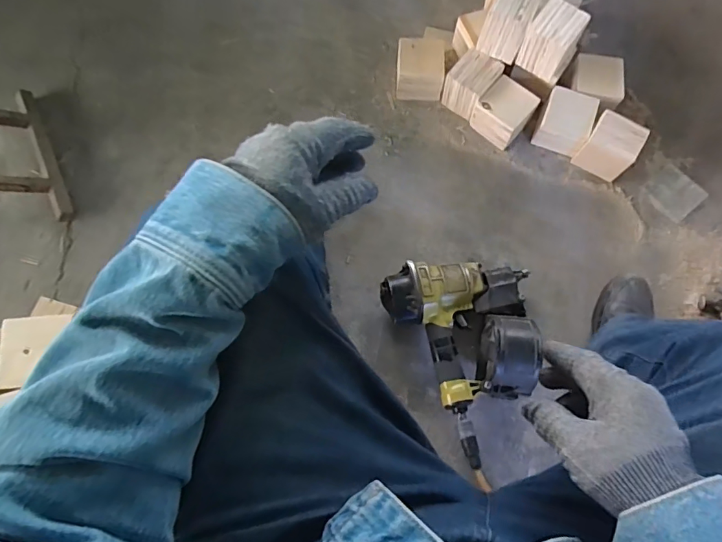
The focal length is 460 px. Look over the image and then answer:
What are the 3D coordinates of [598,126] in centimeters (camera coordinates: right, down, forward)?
(46.6, -28.2, 87.9)

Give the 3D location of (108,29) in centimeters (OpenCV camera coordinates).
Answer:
(-65.5, -62.9, 124.7)

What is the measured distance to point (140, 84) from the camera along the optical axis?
1149 mm

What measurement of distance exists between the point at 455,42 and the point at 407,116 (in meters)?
0.202

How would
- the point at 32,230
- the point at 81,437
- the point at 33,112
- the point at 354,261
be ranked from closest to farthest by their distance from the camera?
the point at 81,437, the point at 354,261, the point at 32,230, the point at 33,112

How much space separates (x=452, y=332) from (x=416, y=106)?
0.526 metres

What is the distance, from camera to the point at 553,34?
0.828 meters

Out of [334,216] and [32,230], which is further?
[32,230]

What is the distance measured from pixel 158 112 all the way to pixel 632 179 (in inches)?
41.36

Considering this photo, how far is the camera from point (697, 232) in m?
0.897

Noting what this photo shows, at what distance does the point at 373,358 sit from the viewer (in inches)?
33.77

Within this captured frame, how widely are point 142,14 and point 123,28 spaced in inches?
2.46

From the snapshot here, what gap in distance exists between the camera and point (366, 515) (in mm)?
315

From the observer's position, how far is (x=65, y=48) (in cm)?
122.4

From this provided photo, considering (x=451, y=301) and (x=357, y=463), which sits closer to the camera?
(x=357, y=463)

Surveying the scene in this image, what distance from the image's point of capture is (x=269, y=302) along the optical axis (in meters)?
0.391

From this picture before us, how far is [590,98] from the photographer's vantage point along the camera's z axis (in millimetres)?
897

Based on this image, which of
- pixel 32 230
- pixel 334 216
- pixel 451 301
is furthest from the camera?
pixel 32 230

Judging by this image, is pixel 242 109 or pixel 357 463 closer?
pixel 357 463

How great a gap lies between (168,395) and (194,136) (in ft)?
2.819

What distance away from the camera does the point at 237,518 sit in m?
0.343

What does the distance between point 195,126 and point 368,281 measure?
0.518 meters

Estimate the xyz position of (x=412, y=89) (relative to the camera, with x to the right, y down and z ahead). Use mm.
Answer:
(113, -389, 989)
